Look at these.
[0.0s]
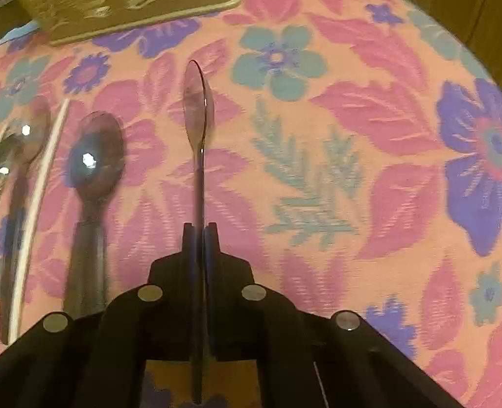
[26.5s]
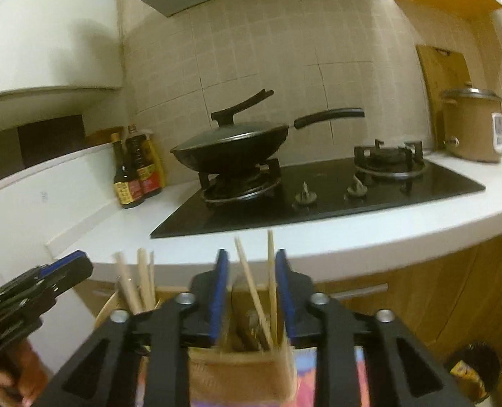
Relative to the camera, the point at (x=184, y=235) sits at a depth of 397 mm.
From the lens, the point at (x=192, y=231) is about 398 mm away.
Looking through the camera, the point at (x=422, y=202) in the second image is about 302 mm away.
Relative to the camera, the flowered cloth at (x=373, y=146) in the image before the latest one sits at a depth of 147 mm.
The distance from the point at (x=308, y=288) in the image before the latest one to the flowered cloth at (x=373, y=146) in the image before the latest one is 78 mm.
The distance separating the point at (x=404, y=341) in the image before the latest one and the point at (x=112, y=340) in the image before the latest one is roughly 120 mm.
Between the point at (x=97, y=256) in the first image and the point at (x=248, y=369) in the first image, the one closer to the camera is the point at (x=248, y=369) in the first image.
